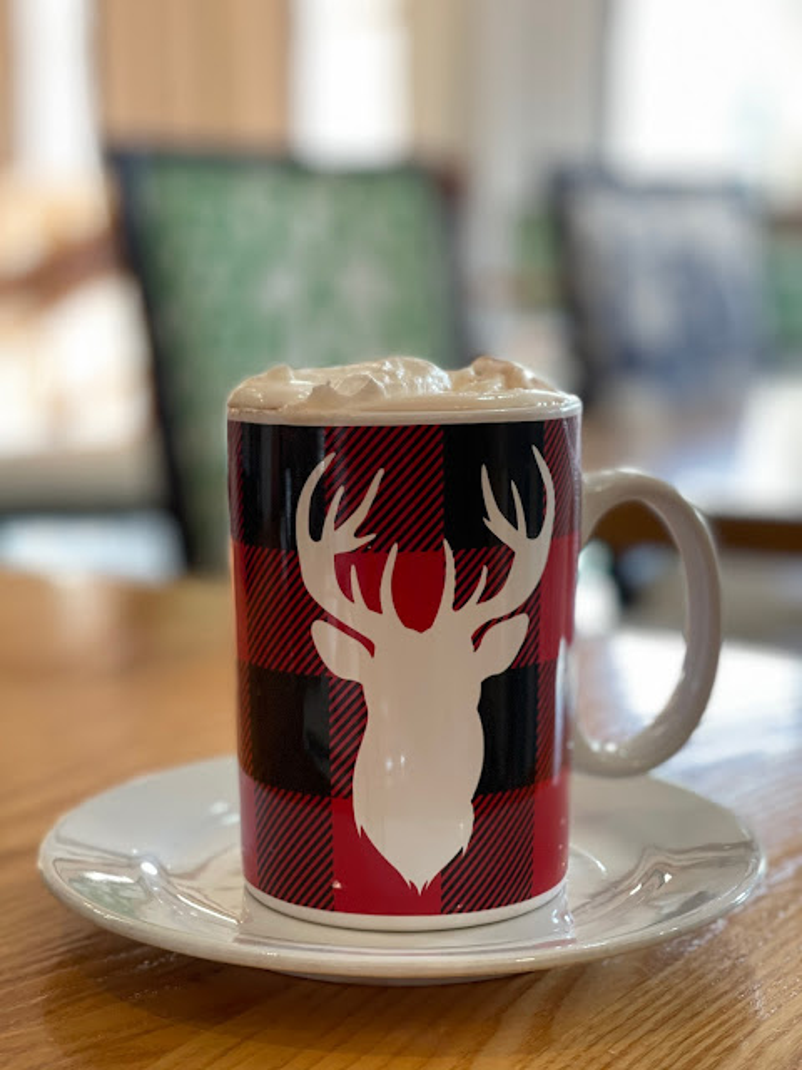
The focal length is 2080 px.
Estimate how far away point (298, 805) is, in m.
0.478
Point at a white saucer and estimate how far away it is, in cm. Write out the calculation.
Position in the image: (209, 908)
Opposite edges: (44, 878), (756, 883)
Size in pixels = √((756 - 44)² + (883 - 878)²) = 712 px
Physical size ≈ 16.8 cm
Depth = focal length × physical size / size in pixels = 2080 × 16.8 / 712 = 49.1 cm
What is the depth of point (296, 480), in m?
0.468
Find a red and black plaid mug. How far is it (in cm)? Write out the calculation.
Position in the image: (425, 659)
Opposite edges: (395, 925), (455, 413)
Size in pixels = √((455 - 395)² + (925 - 413)²) = 516 px
Physical size ≈ 11.7 cm
Depth = focal length × physical size / size in pixels = 2080 × 11.7 / 516 = 47.2 cm
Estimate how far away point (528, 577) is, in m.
0.477
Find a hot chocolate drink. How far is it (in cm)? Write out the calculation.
Position in the image: (400, 393)
Opposite edges: (233, 393), (577, 400)
Size in pixels = √((577 - 233)² + (400 - 393)²) = 344 px
Physical size ≈ 7.8 cm
Depth = focal length × physical size / size in pixels = 2080 × 7.8 / 344 = 47.2 cm
